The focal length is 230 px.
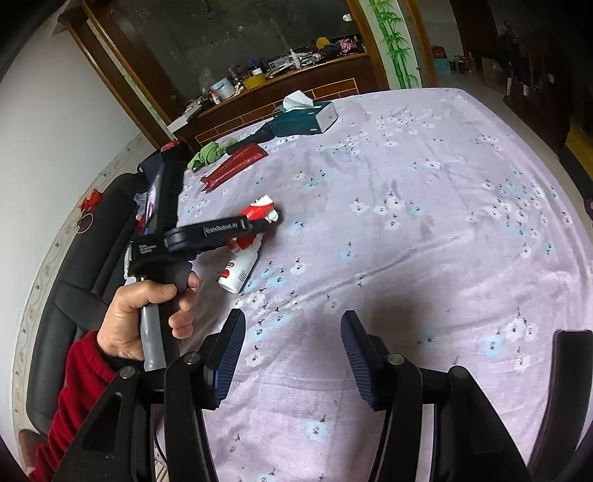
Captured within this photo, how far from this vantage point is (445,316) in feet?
0.549

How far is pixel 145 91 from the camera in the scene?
0.901 m

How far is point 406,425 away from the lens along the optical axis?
0.156 ft

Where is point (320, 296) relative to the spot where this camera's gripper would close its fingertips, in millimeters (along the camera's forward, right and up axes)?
(107, 28, -7)

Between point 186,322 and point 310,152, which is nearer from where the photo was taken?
point 186,322

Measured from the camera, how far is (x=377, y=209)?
0.271m

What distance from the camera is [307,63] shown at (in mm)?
745

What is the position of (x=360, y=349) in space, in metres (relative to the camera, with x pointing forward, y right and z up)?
(0.091, 0.030, -0.041)

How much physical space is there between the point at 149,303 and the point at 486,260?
0.342 meters

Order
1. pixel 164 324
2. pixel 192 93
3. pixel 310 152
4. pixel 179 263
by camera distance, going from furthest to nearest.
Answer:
pixel 192 93 → pixel 310 152 → pixel 179 263 → pixel 164 324

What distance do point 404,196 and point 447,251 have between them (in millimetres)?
98

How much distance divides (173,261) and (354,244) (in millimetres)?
195

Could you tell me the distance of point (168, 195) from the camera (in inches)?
7.74

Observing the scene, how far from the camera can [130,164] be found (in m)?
1.276

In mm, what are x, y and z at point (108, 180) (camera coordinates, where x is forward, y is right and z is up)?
(1140, -1287, 523)

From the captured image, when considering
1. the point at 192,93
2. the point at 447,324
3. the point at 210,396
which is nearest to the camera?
the point at 210,396

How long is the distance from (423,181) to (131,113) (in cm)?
173.3

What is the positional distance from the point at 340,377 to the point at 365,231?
164mm

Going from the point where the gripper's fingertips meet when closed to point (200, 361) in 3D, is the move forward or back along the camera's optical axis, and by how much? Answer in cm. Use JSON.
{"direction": "back", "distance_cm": 5.0}

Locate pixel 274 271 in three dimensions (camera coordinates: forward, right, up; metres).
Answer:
(0.282, -0.023, -0.020)

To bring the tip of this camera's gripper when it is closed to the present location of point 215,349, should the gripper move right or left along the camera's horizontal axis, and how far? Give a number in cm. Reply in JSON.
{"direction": "left", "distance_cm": 3.5}

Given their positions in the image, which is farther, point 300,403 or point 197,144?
point 197,144

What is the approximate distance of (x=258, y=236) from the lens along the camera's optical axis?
296 mm

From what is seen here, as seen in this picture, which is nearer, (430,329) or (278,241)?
(430,329)

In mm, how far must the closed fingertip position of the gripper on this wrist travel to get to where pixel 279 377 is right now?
110

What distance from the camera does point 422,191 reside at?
10.10 inches

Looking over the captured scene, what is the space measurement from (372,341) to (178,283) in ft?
0.635
